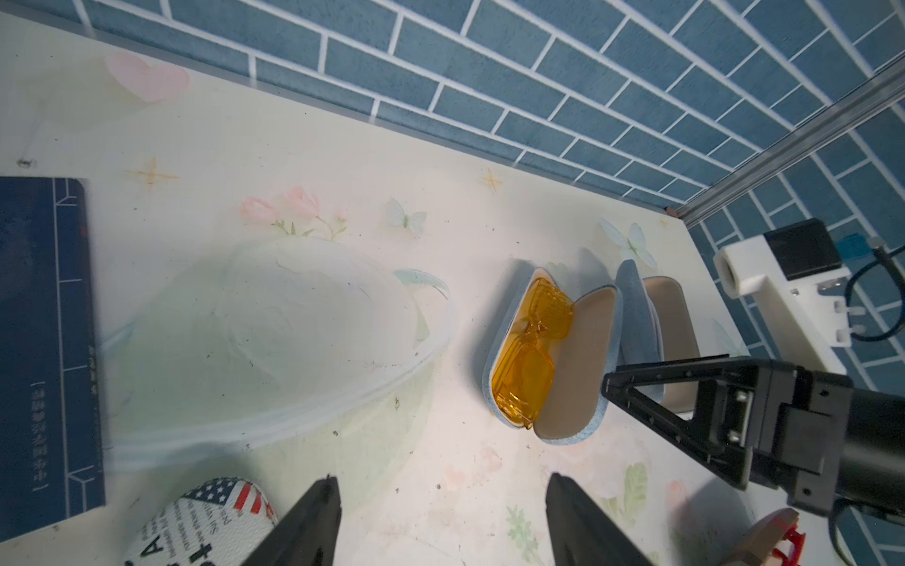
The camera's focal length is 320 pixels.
| the newsprint case at (205, 519) distance (gripper tips) (mm) | 130 |
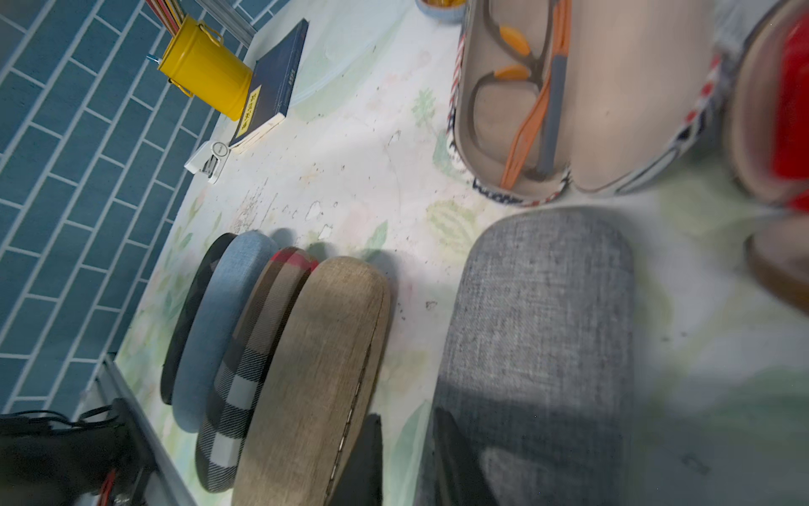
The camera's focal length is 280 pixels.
| the tan case at (306, 372) distance (gripper tips) (mm) | 77 |
